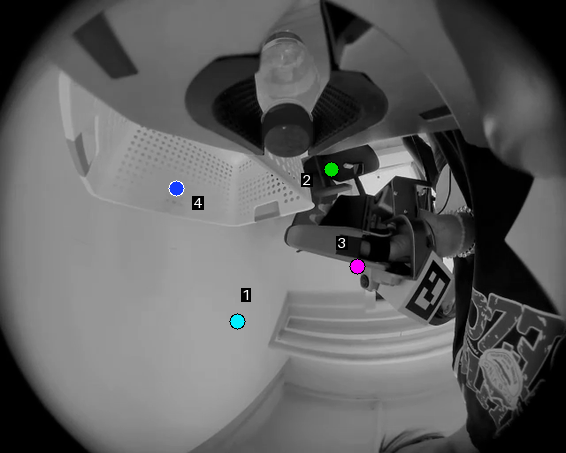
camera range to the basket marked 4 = 0.248 meters
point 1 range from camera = 0.864 meters
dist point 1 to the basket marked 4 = 1.052 meters
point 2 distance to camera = 1.027 meters
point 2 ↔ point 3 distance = 1.057 meters
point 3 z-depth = 1.326 meters
